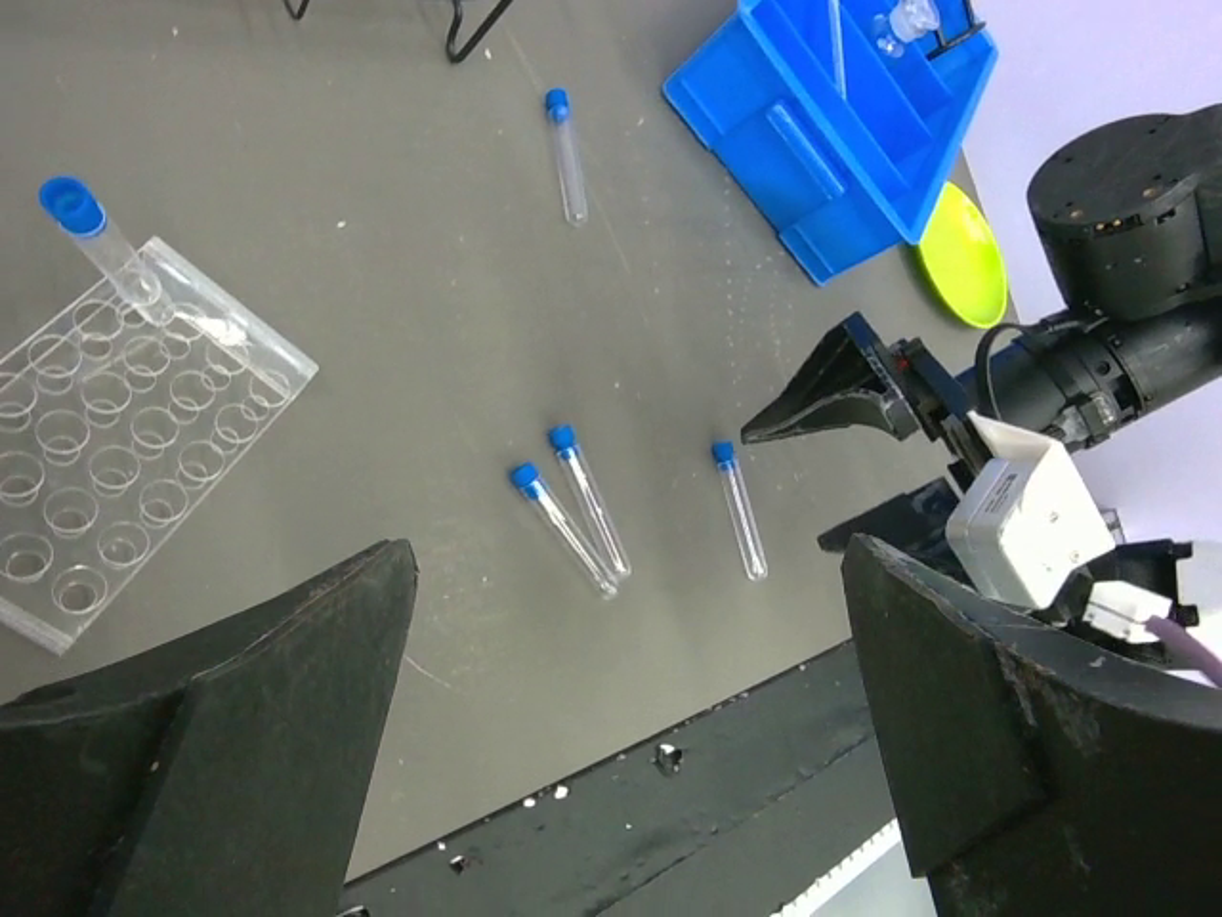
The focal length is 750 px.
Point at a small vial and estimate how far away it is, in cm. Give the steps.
Pixel: (562, 438)
Edges: (557, 426), (623, 577)
Span in pixels = √((623 - 557)² + (577 - 426)²) = 165 px
True span ≈ 8.8 cm
Depth = focal length × true span / span in pixels = 750 × 8.8 / 165 = 40.0 cm
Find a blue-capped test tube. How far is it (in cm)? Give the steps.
Pixel: (722, 449)
Edges: (721, 442), (759, 578)
Span in pixels = √((759 - 721)² + (578 - 442)²) = 141 px
True span ≈ 8.8 cm
Depth = focal length × true span / span in pixels = 750 × 8.8 / 141 = 46.8 cm
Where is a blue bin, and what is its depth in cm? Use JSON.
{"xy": [846, 172], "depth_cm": 49.8}
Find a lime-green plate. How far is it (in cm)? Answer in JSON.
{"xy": [961, 256], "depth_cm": 71.6}
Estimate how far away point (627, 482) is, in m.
0.423
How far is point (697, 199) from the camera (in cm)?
51.8
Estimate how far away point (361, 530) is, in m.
0.330
